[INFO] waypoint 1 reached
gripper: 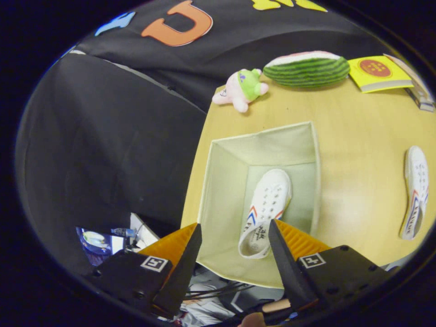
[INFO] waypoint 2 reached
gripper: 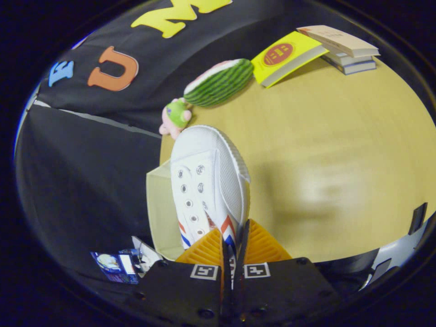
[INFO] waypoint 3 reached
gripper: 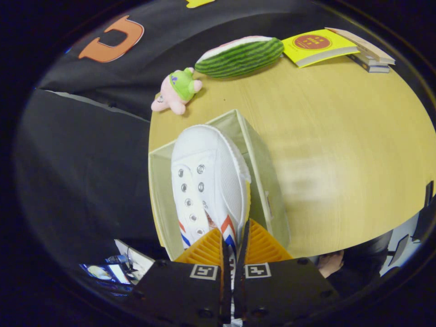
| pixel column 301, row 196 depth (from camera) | 26.8 cm |
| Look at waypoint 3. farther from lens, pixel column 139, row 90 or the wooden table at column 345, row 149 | pixel column 139, row 90 |
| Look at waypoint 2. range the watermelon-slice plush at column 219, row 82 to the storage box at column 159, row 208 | 49.7 cm |
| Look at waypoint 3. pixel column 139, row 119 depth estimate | 83.4 cm |
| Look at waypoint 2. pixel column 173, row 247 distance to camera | 39.1 cm |
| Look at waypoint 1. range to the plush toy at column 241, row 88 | 45.4 cm |
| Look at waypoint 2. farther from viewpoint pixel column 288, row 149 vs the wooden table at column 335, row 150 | pixel column 288, row 149 |
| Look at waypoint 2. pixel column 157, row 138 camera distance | 107.9 cm |
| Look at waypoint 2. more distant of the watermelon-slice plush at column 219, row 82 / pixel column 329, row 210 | the watermelon-slice plush at column 219, row 82 |
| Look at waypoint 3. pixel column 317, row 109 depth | 27.0 cm |
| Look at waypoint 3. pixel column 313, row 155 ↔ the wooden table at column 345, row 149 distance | 8.5 cm |
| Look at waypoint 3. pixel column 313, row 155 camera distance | 26.7 cm |
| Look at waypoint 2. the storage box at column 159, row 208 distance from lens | 41.7 cm |
